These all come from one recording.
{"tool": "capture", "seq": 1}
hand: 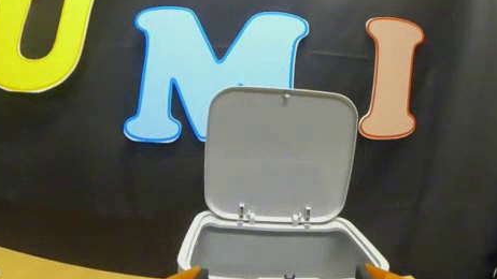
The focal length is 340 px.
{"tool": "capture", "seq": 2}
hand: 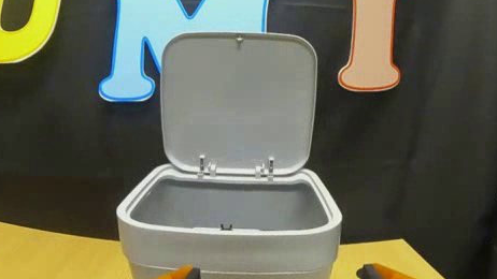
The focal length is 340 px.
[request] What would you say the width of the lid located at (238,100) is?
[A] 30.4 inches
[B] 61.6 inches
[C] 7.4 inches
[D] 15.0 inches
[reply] [C]
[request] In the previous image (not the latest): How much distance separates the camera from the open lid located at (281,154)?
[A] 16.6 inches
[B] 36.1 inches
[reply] [A]
